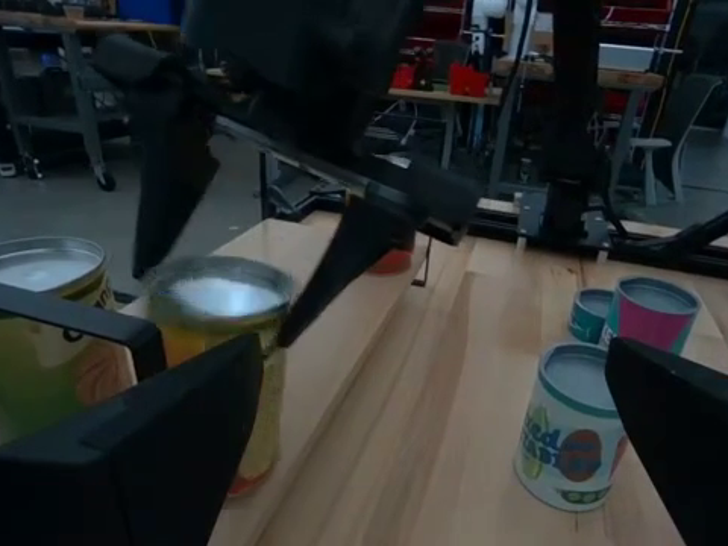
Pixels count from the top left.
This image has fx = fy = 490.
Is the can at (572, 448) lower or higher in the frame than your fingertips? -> lower
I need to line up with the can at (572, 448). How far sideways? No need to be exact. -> 87 millimetres to the right
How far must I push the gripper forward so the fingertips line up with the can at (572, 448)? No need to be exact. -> 133 millimetres
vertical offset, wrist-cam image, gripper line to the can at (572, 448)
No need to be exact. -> 132 millimetres down
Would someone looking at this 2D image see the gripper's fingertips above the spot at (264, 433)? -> yes
